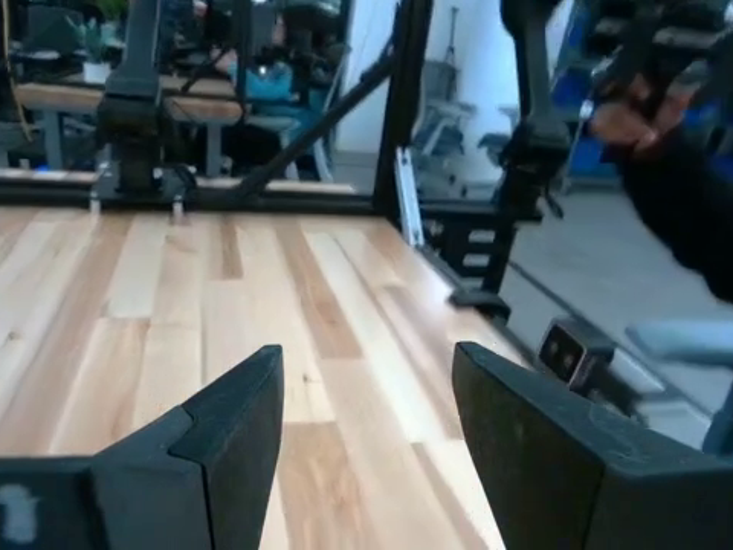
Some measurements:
Could you estimate how far pixel 541,188 is from the camera? Use mm.
Answer:
Approximately 828 mm.
Could you estimate how far pixel 503,480 is from the camera? Use mm.
Answer:
Approximately 85 mm.
Could you estimate how far pixel 159,222 is from the camera? Use mm.
Answer:
Approximately 633 mm.
Could you estimate how far pixel 257,480 is from the camera? Use mm.
Answer:
Approximately 78 mm.
Could you estimate how far pixel 217,313 is from the camera? Use mm.
Answer:
Approximately 444 mm.
